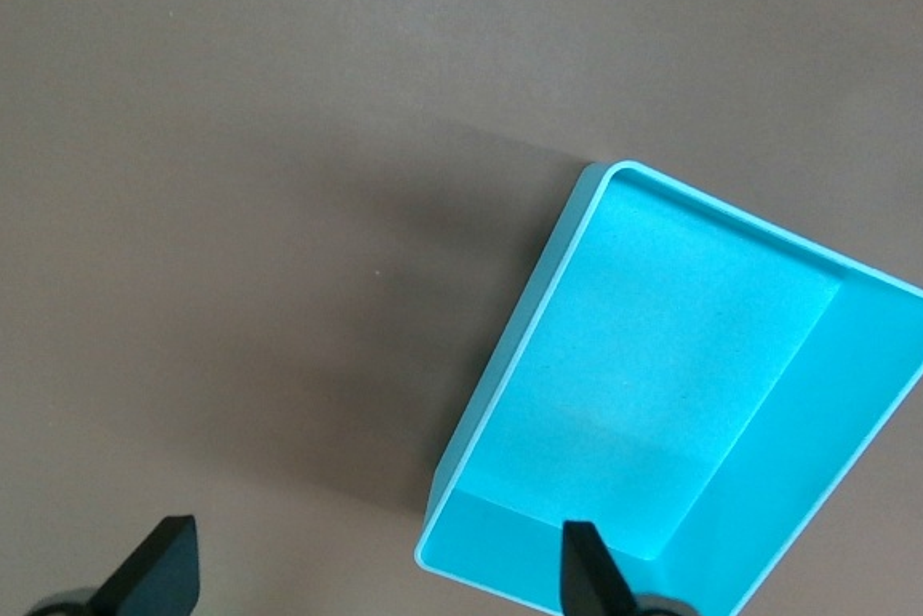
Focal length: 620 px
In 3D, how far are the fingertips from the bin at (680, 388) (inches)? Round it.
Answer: Estimated at 16 in.
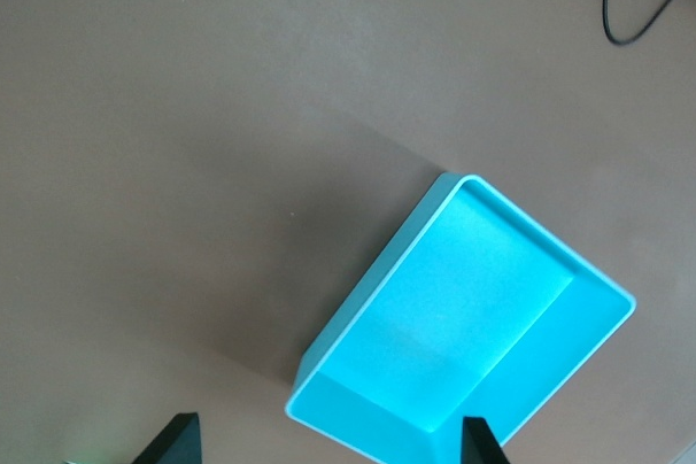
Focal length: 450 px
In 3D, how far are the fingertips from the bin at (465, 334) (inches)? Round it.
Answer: Estimated at 17 in.
